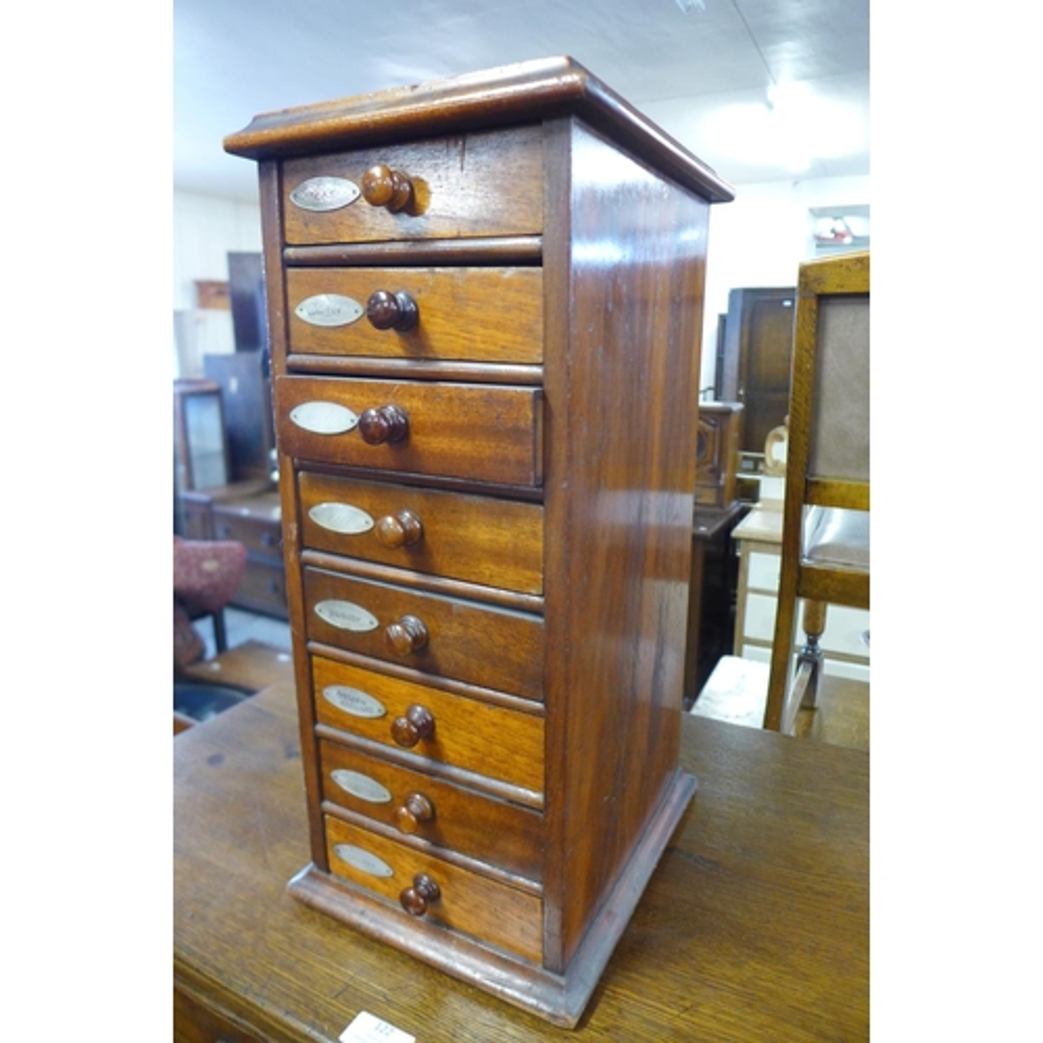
Q: i need the depth for the wooden chair located at [822, 472]
[metres]
A: Roughly 1.49 m.
